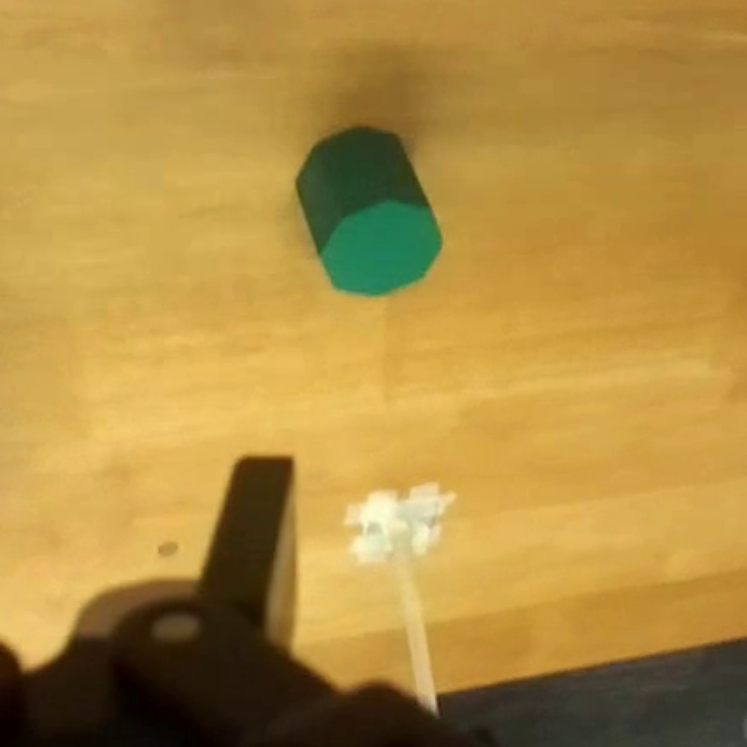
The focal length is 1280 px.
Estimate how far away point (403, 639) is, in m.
0.624
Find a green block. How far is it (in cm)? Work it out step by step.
Position in the image: (375, 232)
Endpoints: (336, 135), (397, 287)
Size in the image = sqrt((397 - 336)**2 + (287 - 135)**2) = 164 px
Physical size ~ 5.1 cm
Distance from the camera = focal length * physical size / size in the image = 1280 * 5.1 / 164 = 39.8 cm
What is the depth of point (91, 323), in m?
0.431
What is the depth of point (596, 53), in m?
0.409
